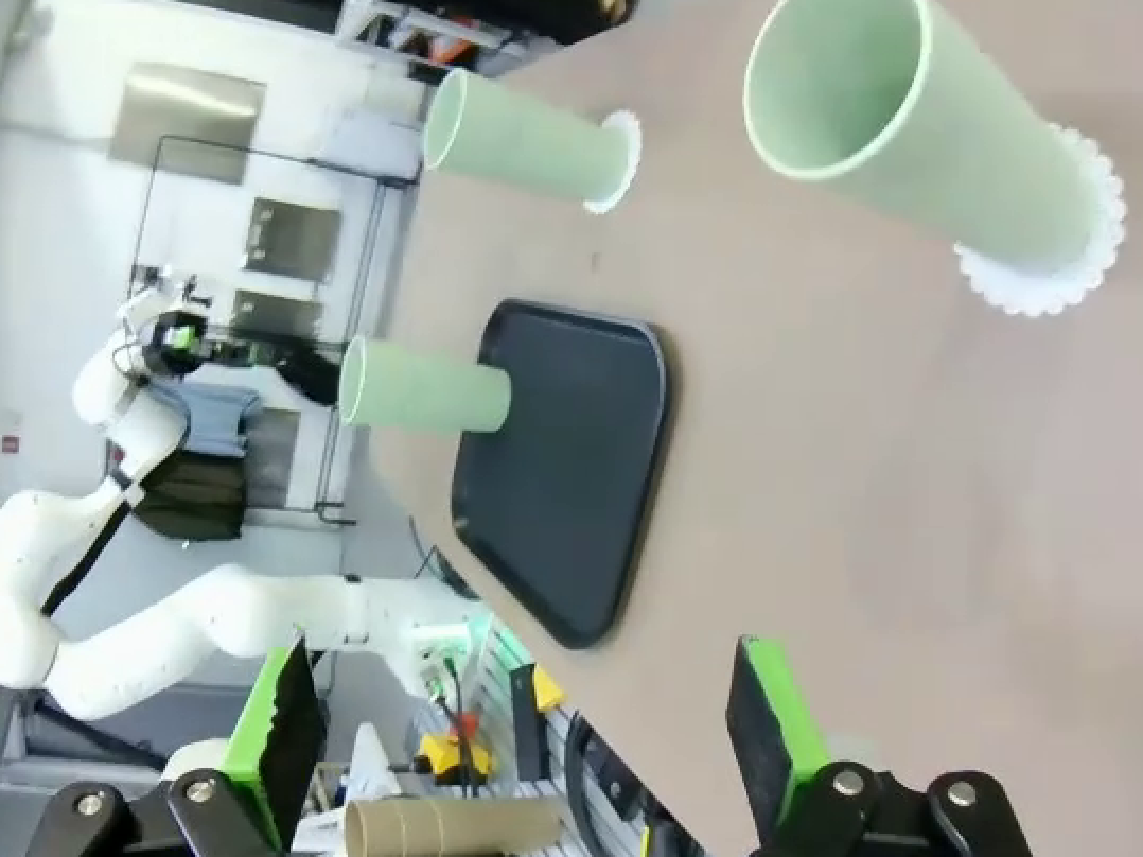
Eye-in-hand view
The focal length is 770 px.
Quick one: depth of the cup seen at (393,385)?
701 mm
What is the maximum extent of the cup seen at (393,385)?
170 mm
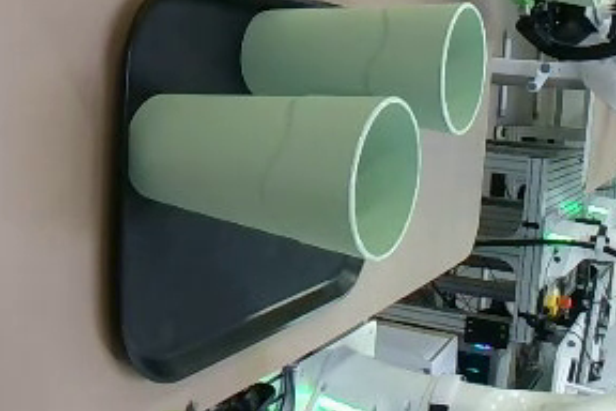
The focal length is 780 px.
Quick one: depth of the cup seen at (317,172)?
373 mm
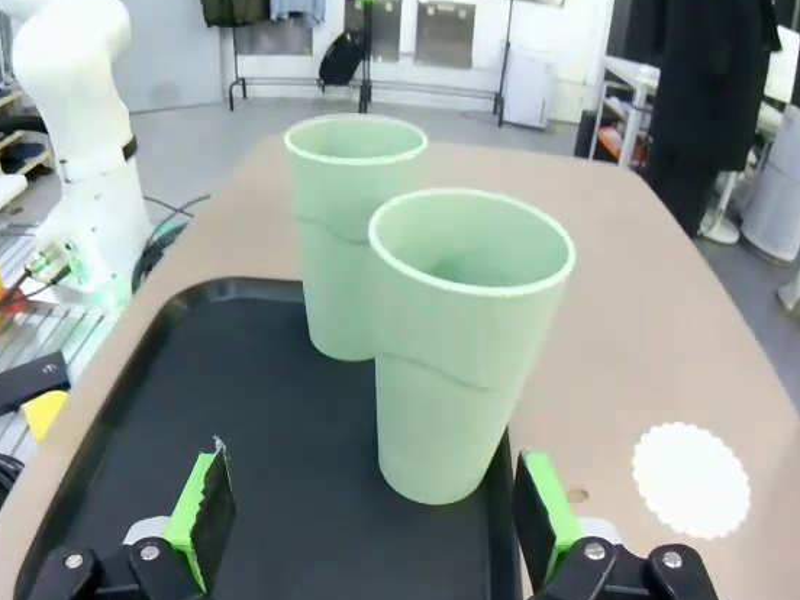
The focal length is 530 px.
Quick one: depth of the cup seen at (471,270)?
261 mm
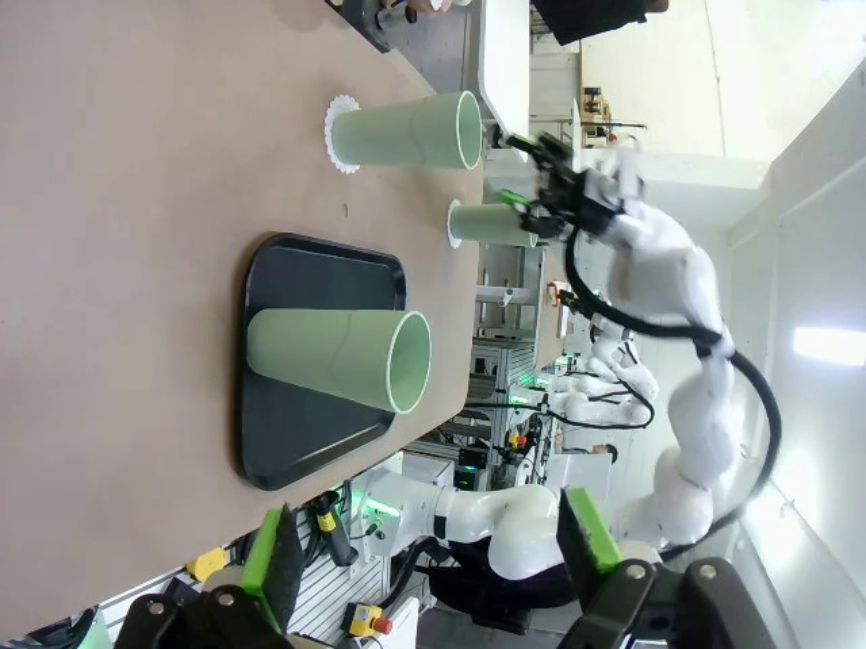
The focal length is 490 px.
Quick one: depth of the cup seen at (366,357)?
373 mm
